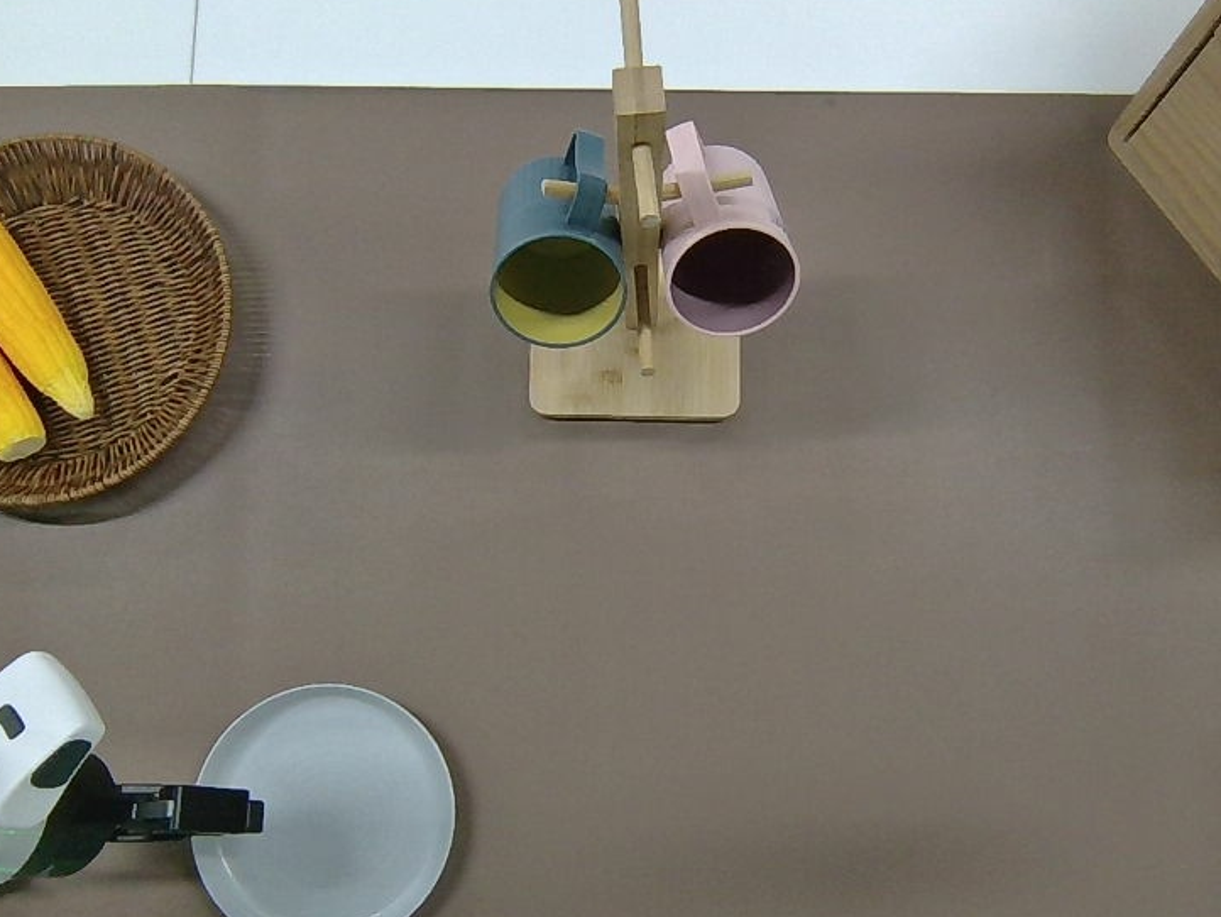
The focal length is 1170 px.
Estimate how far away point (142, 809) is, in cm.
70.0
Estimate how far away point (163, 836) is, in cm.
72.2
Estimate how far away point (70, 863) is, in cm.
66.9
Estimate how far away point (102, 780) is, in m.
0.683
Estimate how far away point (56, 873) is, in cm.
67.0
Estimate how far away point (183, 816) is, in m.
0.693
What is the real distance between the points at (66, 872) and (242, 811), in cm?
10.1
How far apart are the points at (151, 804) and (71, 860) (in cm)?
5.0
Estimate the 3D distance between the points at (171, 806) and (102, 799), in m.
0.037
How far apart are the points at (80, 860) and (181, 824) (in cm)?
5.6
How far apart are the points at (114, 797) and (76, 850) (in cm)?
3.4
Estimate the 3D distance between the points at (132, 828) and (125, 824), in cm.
0.5
